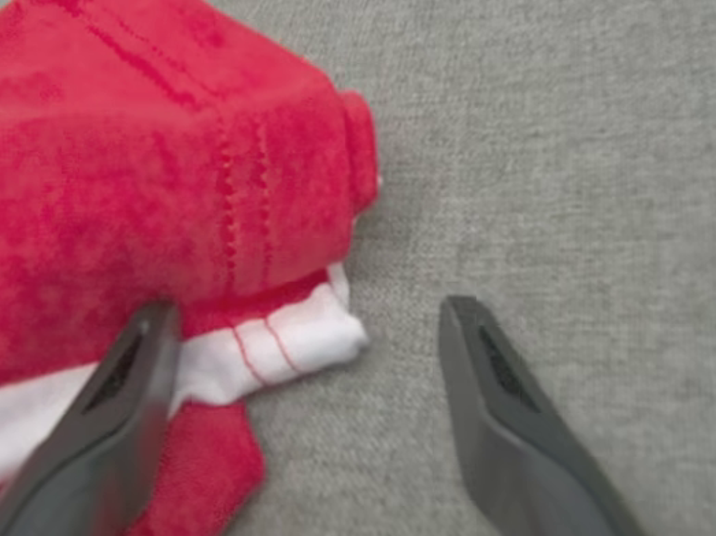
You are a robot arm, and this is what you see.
Operator: What distance separates point <420, 347> from the stitched hem @ <248, 177> (centimetres)?
Robot: 3.7cm or so.
Operator: Say the depth of the stitched hem @ <248, 177>. [centimetres]
Robot: I'd say 10.0cm.
Operator: How far is point <589, 172> to point <451, 490> (centimetres)?
Robot: Just about 5.5cm.
Operator: what is distance between point <326, 268> and point <563, 306>
[centimetres]
Robot: ~3.7cm
Operator: Distance of point <420, 347> from the lens (centimetres)?
Robot: It's roughly 10.4cm from the lens.
Operator: how far away is point <326, 268> from the camera in this shot
[centimetres]
Robot: 11.3cm from the camera.
Operator: Compute the depth of point <604, 171> in camera coordinates. [centimetres]
Robot: Point <604, 171> sits about 11.1cm away.
Operator: How big is the depth gap between point <382, 58> and point <589, 172> (centimetres)?
Robot: 3.7cm, approximately.
